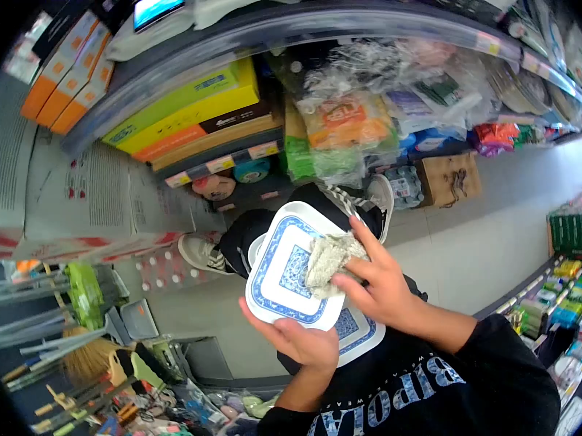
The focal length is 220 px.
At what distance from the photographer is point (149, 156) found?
1.476ft

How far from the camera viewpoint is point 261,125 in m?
0.50

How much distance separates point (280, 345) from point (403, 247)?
36.34 inches

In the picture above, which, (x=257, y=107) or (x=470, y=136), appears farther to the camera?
(x=470, y=136)

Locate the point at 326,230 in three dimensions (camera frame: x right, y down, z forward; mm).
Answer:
(49, 17, 307)

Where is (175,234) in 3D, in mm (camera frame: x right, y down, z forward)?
(-401, 56, 701)

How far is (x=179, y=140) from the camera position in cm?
43.3

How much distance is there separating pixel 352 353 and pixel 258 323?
260 millimetres

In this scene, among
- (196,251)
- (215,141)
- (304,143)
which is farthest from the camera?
(196,251)

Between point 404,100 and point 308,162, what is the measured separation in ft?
0.89

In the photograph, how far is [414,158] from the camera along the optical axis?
85.3 centimetres

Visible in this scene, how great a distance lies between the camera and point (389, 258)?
0.28 m

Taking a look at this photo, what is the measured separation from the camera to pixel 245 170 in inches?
31.30

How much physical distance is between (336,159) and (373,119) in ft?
0.37

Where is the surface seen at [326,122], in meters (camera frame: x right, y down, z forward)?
(0.067, -0.185, 0.401)

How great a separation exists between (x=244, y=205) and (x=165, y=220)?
0.37m

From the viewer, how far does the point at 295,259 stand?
28.1cm

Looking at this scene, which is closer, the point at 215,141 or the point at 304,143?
the point at 304,143

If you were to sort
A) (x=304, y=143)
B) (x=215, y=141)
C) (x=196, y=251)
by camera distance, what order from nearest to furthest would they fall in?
(x=304, y=143)
(x=215, y=141)
(x=196, y=251)

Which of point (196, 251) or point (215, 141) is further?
point (196, 251)

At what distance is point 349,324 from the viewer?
38.4 centimetres

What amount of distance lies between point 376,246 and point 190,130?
0.41 meters

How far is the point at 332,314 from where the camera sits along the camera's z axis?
11.43 inches
